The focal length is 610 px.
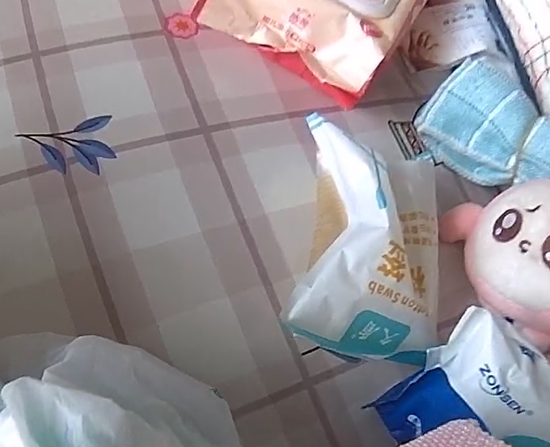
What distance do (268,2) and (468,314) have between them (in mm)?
204

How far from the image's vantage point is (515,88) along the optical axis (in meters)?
0.35

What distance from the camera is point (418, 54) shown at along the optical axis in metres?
0.41

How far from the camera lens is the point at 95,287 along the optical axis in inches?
10.77

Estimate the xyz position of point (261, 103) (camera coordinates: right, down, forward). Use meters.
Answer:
(-0.009, -0.071, 0.350)

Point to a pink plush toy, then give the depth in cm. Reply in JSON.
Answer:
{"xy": [540, 274], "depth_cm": 28.7}

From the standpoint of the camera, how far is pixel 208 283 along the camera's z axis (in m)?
0.29

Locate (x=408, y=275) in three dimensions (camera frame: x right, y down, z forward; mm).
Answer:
(63, 24, 282)

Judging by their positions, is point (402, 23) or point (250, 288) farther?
point (402, 23)

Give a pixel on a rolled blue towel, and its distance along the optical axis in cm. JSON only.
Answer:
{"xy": [508, 136], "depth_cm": 35.2}

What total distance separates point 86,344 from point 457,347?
0.15 metres

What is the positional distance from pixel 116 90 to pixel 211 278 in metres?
0.12

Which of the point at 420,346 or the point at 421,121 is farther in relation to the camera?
the point at 421,121

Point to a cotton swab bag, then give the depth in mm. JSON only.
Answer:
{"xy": [370, 274], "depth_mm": 273}

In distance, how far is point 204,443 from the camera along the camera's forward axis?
0.637 feet

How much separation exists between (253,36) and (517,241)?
7.31 inches

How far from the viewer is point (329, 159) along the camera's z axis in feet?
0.99

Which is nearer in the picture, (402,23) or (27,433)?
(27,433)

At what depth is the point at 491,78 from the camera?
0.35 metres

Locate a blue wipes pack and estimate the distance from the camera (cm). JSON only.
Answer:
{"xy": [524, 403], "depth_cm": 23.4}

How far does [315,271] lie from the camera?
27.3 cm
